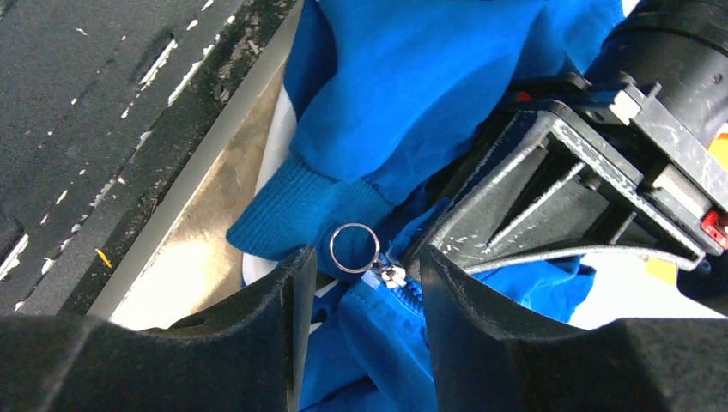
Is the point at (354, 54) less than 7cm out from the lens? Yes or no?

no

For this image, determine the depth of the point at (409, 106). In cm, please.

about 12.2cm

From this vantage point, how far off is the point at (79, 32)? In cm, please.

about 9.4cm

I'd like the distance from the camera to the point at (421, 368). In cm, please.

about 15.3cm

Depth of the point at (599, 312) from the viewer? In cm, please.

about 65.8cm

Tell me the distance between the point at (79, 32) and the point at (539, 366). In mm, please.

about 125mm

